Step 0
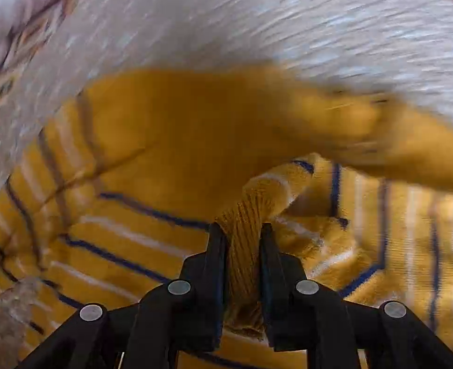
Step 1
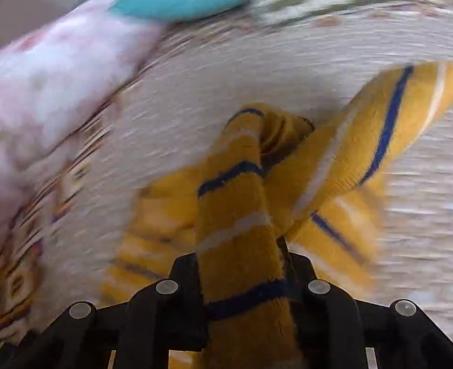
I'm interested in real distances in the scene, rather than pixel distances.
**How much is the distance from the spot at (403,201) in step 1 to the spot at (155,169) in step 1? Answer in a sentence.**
In the real scene, the spot at (403,201) in step 1 and the spot at (155,169) in step 1 are separated by 0.318 meters, point to point.

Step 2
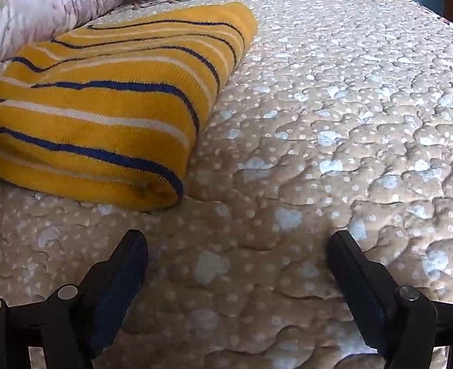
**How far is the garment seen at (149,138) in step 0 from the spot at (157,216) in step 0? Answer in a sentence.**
The distance separating the garment seen at (149,138) in step 0 and the spot at (157,216) in step 0 is roughly 0.067 meters.

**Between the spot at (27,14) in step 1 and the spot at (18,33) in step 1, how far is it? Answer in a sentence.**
The distance separating the spot at (18,33) in step 1 and the spot at (27,14) in step 1 is roughly 0.135 meters.

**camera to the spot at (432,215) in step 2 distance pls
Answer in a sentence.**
From the look of it, the spot at (432,215) in step 2 is 0.113 meters from the camera.

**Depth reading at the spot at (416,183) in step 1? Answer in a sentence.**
The spot at (416,183) in step 1 has a depth from the camera of 0.241 meters.

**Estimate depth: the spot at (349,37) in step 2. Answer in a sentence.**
The camera sees the spot at (349,37) in step 2 at a depth of 0.299 meters.

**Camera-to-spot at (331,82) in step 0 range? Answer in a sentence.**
The z-distance from the camera to the spot at (331,82) in step 0 is 0.249 meters.

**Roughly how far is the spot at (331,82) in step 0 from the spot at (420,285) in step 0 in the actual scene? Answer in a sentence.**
The spot at (420,285) in step 0 lies at a distance from the spot at (331,82) in step 0 of about 0.196 meters.

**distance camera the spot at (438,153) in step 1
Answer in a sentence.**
Measured from the camera, the spot at (438,153) in step 1 is 0.249 meters away.

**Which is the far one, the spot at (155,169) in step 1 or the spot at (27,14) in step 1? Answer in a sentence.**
Out of the spot at (155,169) in step 1 and the spot at (27,14) in step 1, the one further from the camera is the spot at (27,14) in step 1.

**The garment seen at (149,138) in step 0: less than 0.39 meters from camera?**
Yep

